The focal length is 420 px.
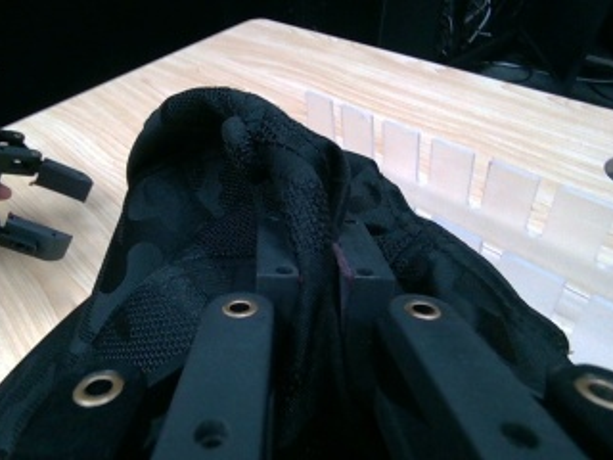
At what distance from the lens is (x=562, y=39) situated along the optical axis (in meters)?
1.435

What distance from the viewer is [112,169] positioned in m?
0.393

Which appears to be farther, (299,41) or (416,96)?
(299,41)

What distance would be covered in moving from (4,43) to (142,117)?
0.580 m

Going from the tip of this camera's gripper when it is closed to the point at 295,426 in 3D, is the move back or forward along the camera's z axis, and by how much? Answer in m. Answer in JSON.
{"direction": "back", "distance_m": 0.040}

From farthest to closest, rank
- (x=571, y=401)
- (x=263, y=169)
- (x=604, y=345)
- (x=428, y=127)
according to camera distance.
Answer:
(x=428, y=127)
(x=604, y=345)
(x=263, y=169)
(x=571, y=401)

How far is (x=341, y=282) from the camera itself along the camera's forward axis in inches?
3.27

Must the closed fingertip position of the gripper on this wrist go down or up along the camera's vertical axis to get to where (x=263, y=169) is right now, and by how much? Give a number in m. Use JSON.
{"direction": "up", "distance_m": 0.021}

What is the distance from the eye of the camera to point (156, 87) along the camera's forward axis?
512mm

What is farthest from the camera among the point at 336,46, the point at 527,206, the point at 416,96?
the point at 336,46

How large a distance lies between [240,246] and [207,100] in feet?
0.142

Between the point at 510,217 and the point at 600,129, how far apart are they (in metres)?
0.195

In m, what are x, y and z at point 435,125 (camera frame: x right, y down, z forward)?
(0.122, -0.100, 0.408)

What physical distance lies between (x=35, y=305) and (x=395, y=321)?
0.977 ft

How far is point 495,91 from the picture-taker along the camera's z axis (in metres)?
0.446

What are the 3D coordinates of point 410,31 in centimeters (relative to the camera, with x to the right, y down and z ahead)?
(35.0, -67.2, 143.5)

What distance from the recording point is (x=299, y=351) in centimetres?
7.6

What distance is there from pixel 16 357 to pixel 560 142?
45.3cm

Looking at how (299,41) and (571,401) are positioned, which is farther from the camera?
(299,41)

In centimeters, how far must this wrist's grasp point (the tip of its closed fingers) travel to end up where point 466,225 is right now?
21.8

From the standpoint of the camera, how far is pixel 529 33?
1.650 meters

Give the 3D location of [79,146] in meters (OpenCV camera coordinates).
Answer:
(-0.244, -0.090, 0.427)

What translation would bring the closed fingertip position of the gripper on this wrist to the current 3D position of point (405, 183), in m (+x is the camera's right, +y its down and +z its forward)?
(0.073, -0.042, 0.206)

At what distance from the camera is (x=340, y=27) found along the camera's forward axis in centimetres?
140.8

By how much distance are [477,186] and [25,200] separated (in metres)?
0.398

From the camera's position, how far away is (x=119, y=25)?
3.163ft

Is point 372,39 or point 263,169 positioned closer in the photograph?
point 263,169
